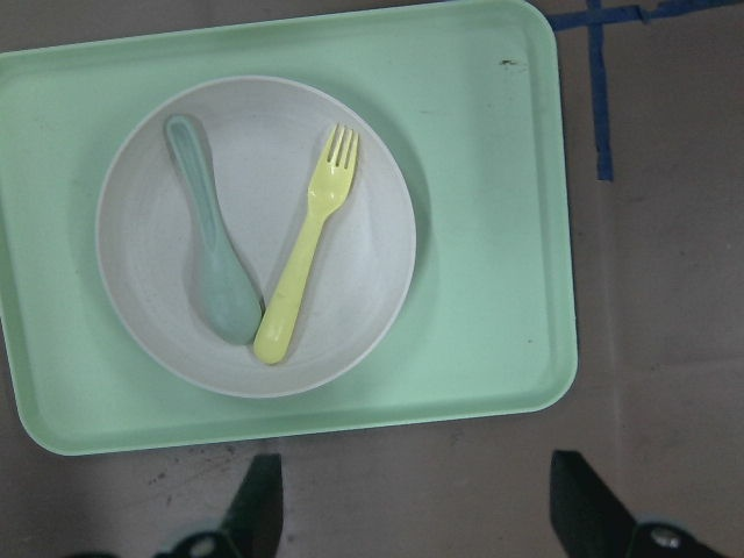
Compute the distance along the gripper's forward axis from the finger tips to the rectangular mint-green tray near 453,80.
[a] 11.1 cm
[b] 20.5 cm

[b] 20.5 cm

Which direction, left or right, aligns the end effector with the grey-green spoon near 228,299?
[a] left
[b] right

[a] left

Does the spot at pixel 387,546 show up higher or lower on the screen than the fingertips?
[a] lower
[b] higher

[a] lower

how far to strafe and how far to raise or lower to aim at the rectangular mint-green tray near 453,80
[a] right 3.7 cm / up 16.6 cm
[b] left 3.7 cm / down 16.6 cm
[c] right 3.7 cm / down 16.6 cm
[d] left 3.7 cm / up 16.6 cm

[a] right 3.7 cm / up 16.6 cm

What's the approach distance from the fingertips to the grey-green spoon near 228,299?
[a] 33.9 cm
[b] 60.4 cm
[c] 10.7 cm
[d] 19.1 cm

[d] 19.1 cm

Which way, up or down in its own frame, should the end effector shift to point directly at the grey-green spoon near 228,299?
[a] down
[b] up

[b] up

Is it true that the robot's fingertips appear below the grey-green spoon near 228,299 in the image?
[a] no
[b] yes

[b] yes

